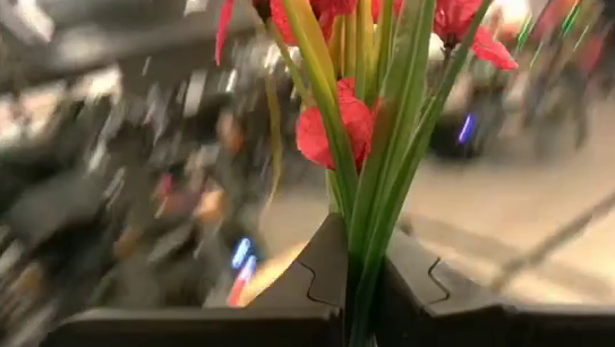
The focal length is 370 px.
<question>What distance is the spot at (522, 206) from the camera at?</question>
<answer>Roughly 260.5 cm.</answer>
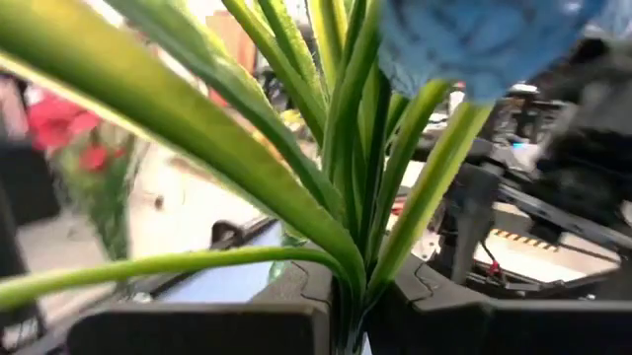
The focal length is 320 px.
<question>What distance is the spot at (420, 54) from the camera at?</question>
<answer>Roughly 5.9 cm.</answer>
